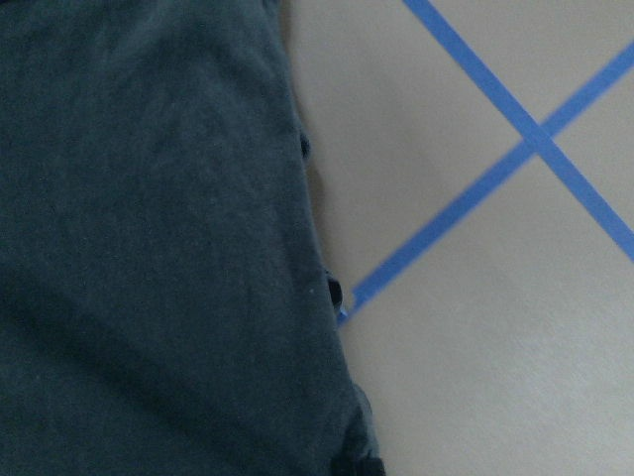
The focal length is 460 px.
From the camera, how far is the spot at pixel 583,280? 22.7 centimetres, roughly.
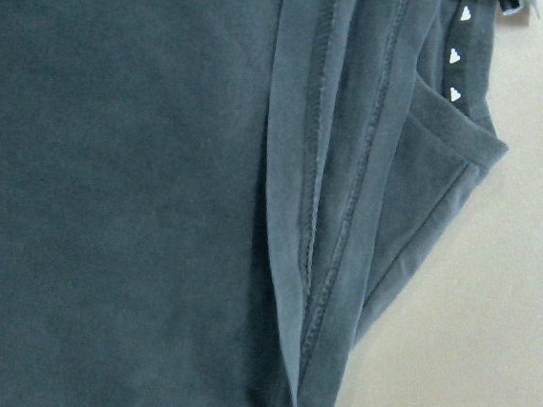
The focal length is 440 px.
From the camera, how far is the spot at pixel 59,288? 15.8 centimetres, roughly.
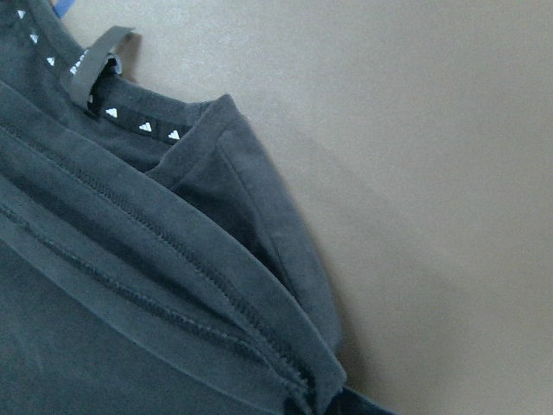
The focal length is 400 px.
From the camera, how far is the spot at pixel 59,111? 23.1 centimetres, roughly.
